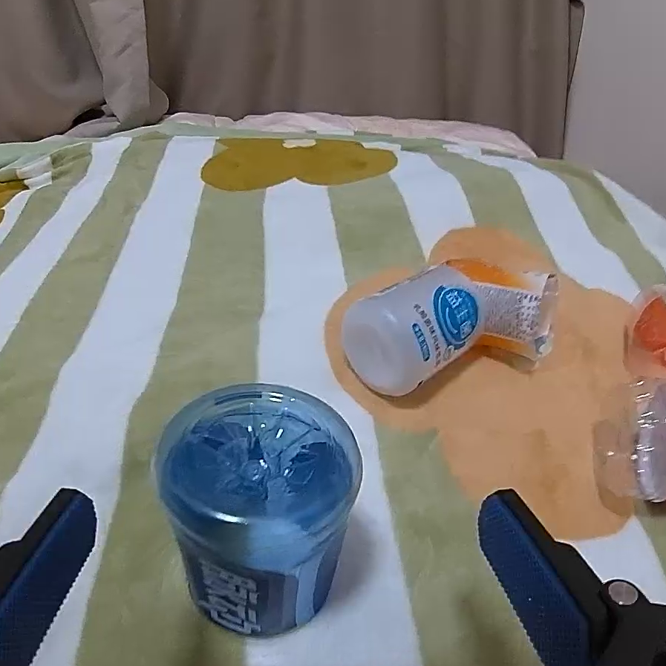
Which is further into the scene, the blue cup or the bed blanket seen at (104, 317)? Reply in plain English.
The bed blanket is more distant.
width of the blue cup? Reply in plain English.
About 5.7 centimeters.
